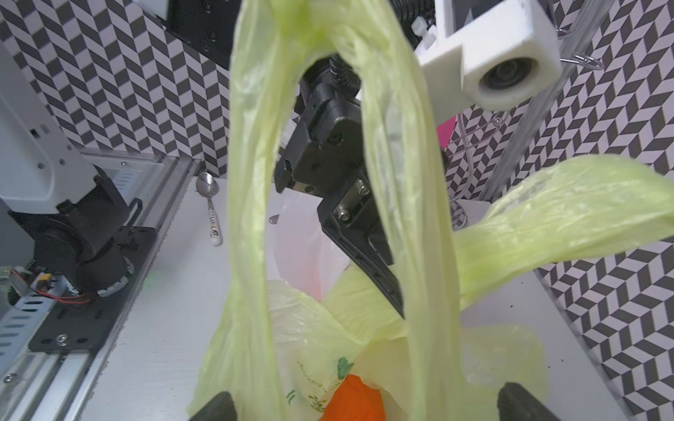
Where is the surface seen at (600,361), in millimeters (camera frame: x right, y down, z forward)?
(438, 234, 446)

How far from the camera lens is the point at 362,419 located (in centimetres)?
29.0

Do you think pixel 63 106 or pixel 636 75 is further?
pixel 63 106

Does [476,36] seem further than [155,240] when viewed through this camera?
No

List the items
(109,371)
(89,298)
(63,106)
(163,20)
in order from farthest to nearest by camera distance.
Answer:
(63,106), (89,298), (109,371), (163,20)

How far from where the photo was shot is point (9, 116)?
0.876ft

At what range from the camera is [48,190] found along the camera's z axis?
0.304 metres

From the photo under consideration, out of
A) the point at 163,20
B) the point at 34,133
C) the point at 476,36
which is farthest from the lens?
the point at 34,133

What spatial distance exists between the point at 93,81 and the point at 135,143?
0.115m

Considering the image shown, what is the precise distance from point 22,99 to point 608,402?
2.627 ft

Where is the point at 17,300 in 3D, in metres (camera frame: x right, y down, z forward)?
(-0.413, 0.110, 0.377)

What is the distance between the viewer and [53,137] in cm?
30.1

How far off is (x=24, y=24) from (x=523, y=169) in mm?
986

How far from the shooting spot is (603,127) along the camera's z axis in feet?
1.642

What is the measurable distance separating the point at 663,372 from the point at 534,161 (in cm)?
42.2

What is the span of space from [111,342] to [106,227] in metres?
0.135

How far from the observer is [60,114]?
0.600 metres

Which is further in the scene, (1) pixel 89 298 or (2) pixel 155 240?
(2) pixel 155 240

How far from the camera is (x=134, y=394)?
321 mm

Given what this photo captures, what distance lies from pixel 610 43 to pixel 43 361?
0.937 meters

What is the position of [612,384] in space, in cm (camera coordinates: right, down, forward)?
(43.7, 25.8, 42.2)

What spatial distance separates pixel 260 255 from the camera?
0.082 meters

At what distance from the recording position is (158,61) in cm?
54.5
